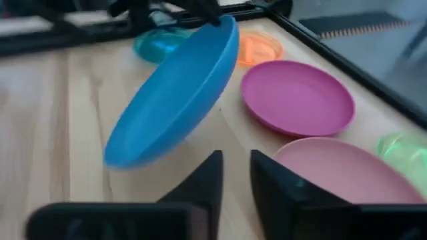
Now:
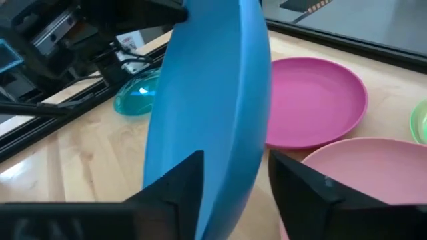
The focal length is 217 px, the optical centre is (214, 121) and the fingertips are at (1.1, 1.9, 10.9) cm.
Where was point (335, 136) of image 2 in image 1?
[318, 133]
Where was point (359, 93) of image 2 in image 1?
[349, 110]
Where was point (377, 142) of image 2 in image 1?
[350, 147]
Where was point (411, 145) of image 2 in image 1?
[373, 158]
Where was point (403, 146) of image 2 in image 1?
[367, 155]
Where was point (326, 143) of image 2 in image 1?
[309, 136]
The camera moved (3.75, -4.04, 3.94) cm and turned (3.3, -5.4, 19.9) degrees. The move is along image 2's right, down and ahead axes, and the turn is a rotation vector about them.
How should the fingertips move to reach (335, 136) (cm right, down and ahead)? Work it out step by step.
Match in image 1: (318, 133)
Lens distortion: small
With the camera's turn undone = (318, 133) rotated by (-3.3, 5.4, -19.9) degrees = (344, 105)
Shift in y = 105 - 136 = -31 px
Pixels from centre = 105 - 121 = -16 px
Depth = (focal length × move down - pixels from centre × move ahead) / shift = (217 × (-4.04) - (-16) × 3.94) / (-31) = (-876.68 - (-63.04)) / (-31) = -813.64 / (-31) = 26.2 cm
Right of the camera = (x - centre x) × depth / focal length = (335 - 214) × 26.2 / 217 = 14.6 cm
Down from the camera = (y - centre y) × depth / focal length = (136 - 121) × 26.2 / 217 = 1.8 cm
From the fingertips = (right, down, depth) - fingertips = (14.6, 1.8, 26.2) - (1.1, 1.9, 10.9) = (13.5, -0.1, 15.3) cm
If I closed now, would that point be between the fingertips? no
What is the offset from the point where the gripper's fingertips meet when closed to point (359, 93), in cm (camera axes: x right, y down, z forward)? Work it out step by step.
Match in image 1: (349, 110)
Lens distortion: small
With the camera's turn undone = (349, 110) rotated by (-3.3, 5.4, -19.9) degrees = (367, 70)
Shift in y = 70 - 93 = -23 px
Pixels from centre = 70 - 121 = -51 px
Depth = (focal length × move down - pixels from centre × move ahead) / shift = (217 × (-4.04) - (-51) × 3.94) / (-23) = (-876.68 - (-200.94)) / (-23) = -675.74 / (-23) = 29.4 cm
Right of the camera ≈ 19.9 cm
Down from the camera ≈ -3.9 cm
From the fingertips = (right, down, depth) - fingertips = (19.9, -3.9, 29.4) - (1.1, 1.9, 10.9) = (18.8, -5.8, 18.5) cm
If I closed now, would that point be between the fingertips? no
